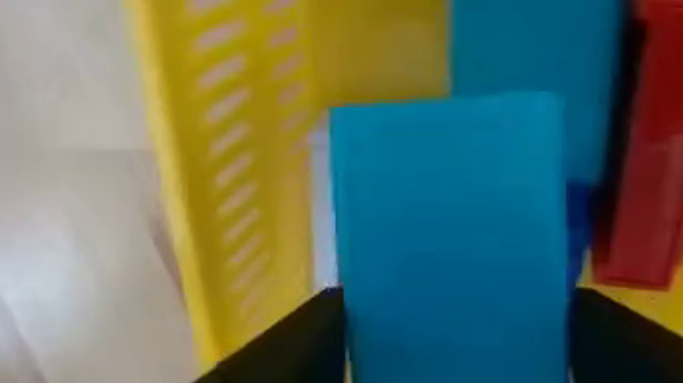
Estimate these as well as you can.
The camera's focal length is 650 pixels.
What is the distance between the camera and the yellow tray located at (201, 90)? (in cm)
13.1 cm.
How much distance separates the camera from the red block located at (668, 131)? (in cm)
11.5 cm.
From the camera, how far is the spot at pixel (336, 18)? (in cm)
16.0 cm.
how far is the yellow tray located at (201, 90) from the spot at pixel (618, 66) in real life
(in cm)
8.3 cm.
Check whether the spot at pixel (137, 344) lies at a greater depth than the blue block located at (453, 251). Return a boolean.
True
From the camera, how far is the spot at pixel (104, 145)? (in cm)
20.3 cm.
